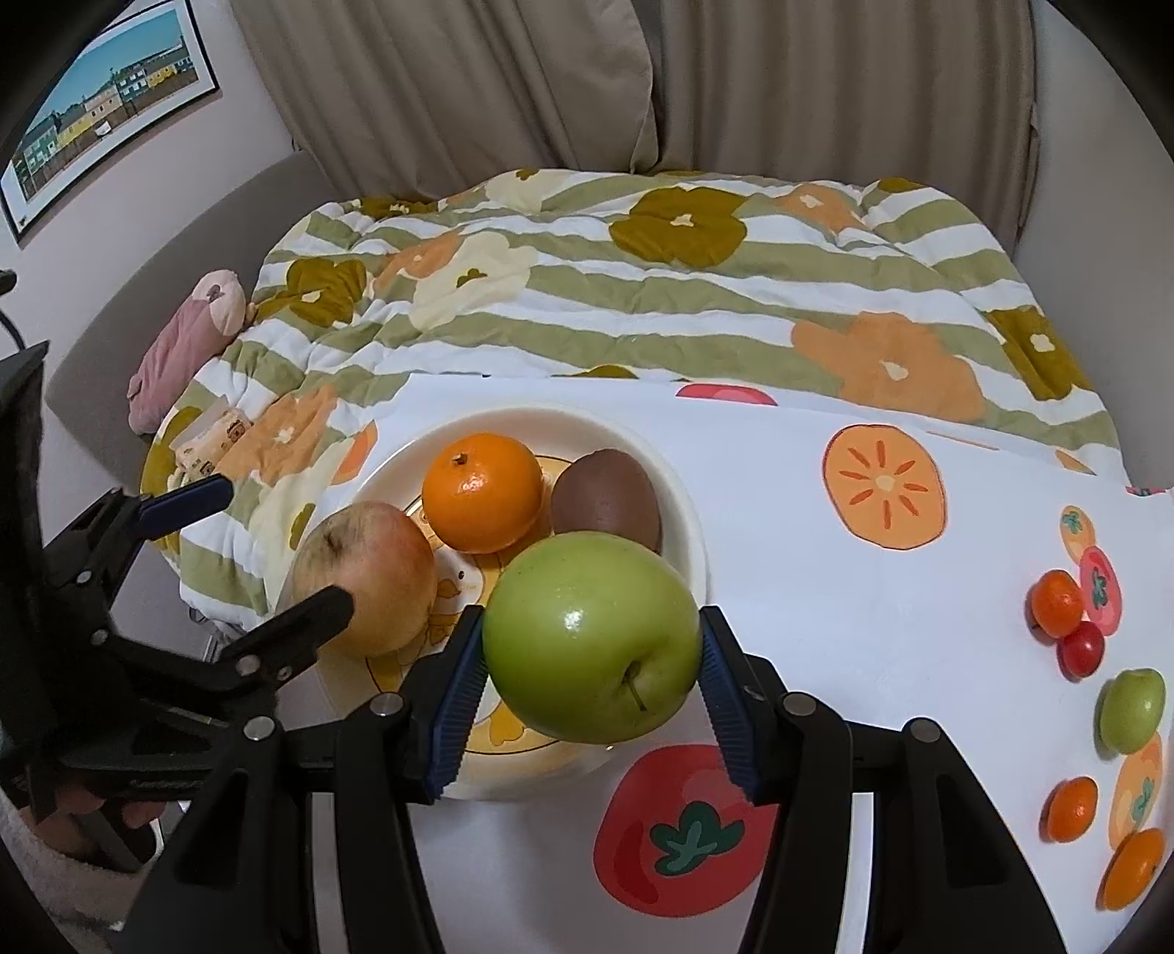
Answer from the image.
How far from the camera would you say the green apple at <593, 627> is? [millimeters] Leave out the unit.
88
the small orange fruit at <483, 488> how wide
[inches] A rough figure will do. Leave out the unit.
2
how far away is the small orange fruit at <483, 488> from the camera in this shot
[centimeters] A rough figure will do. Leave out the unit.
20
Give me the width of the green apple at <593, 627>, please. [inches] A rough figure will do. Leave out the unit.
2
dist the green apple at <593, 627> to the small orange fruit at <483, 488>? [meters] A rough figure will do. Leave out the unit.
0.12
